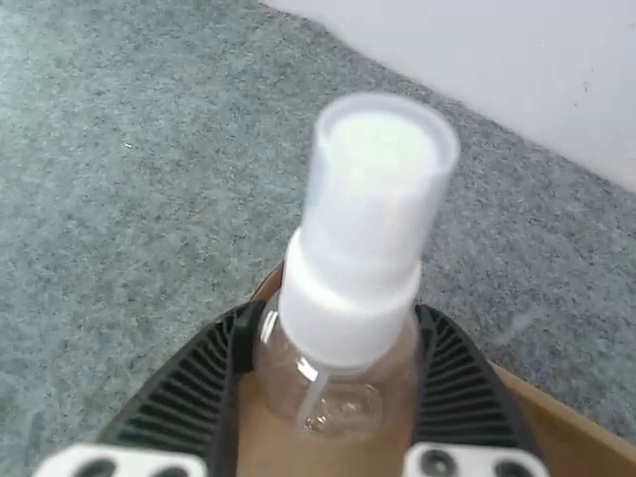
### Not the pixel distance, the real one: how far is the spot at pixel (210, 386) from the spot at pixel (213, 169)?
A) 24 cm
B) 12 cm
A

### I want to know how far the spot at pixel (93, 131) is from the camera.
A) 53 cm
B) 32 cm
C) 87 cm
B

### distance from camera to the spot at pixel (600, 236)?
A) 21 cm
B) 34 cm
B

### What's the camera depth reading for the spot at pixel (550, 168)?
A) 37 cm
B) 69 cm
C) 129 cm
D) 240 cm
A

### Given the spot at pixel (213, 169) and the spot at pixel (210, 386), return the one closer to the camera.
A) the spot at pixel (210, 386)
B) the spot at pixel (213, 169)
A

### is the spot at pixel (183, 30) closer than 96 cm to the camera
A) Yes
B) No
A

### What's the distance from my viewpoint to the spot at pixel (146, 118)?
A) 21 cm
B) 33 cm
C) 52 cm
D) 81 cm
B

